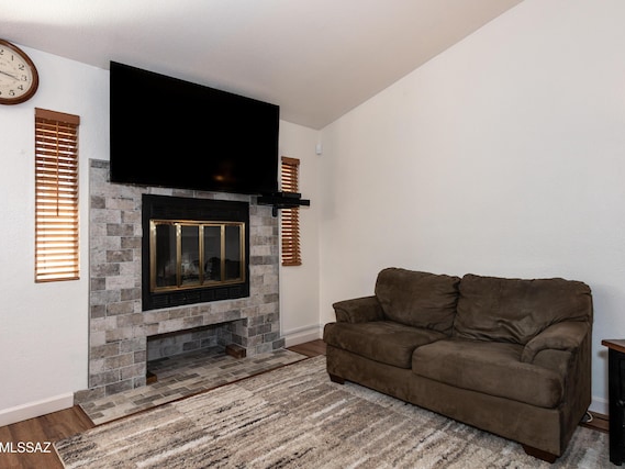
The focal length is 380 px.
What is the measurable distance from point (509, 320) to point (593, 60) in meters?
1.96

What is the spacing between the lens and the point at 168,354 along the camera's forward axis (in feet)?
12.7

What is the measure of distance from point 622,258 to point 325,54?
2.74m

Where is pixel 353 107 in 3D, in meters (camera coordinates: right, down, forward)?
(0.47, -1.47, 4.35)

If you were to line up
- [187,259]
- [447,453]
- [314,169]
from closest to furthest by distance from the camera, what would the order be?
[447,453] < [187,259] < [314,169]

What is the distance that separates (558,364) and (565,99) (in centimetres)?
198

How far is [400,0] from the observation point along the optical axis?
2787 mm

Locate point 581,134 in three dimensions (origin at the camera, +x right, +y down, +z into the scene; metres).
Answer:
(1.97, -0.73, 2.79)

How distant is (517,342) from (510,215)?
1.05 m

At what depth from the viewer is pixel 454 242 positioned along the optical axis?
353cm

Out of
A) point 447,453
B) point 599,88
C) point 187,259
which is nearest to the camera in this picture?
point 447,453

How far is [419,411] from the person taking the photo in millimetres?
2716

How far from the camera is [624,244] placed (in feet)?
8.52

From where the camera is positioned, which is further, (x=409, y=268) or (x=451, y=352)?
(x=409, y=268)

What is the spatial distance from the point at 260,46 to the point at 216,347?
3.09 m

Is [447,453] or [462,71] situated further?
[462,71]

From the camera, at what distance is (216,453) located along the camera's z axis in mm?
2188

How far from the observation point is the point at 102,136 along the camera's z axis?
9.65ft

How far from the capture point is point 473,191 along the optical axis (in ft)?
11.1

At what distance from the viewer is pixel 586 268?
277 cm

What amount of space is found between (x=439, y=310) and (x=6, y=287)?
3213 mm

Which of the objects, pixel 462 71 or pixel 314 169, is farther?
pixel 314 169

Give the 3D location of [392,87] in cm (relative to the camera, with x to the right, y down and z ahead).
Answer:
(85, -156, 400)
